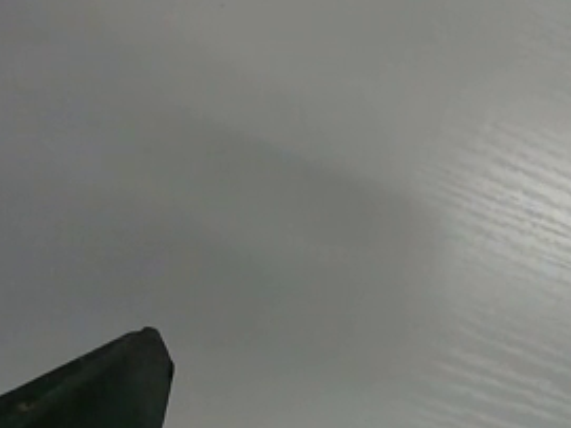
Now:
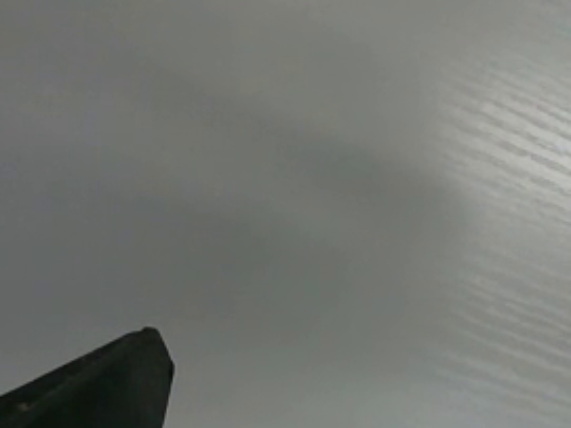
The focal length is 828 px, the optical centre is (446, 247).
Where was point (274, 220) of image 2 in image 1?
[293, 235]
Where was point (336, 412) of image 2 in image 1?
[348, 412]
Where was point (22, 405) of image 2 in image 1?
on the gripper
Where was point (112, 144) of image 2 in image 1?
[150, 167]
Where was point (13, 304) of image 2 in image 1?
[58, 312]
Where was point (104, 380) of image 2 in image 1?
on the gripper
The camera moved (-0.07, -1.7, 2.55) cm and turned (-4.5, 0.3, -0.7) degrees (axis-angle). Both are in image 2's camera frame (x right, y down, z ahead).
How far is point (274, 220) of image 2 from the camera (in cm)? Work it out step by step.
Same point in image 1: (293, 235)
Lens distortion: small
Corrected for the turn = (293, 235) rotated by (4.5, -0.3, 0.7) degrees = (288, 168)
Disparity in y = 168 − 220 = -52 px
Pixels from centre = 168 − 247 = -79 px
Depth = (focal length × move down − pixels from centre × move ahead) / disparity = (828 × (-1.7) − (-79) × 2.55) / (-52) = (-1407.6 − (-201.45)) / (-52) = -1206.15 / (-52) = 23.2 cm
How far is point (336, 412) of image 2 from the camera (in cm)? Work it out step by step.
Same point in image 1: (348, 412)
Lens distortion: small
Corrected for the turn = (348, 412) rotated by (4.5, -0.3, 0.7) degrees = (343, 344)
Disparity in y = 344 − 412 = -68 px
Pixels from centre = 344 − 247 = 97 px
Depth = (focal length × move down − pixels from centre × move ahead) / disparity = (828 × (-1.7) − 97 × 2.55) / (-68) = (-1407.6 − 247.35) / (-68) = -1654.95 / (-68) = 24.3 cm
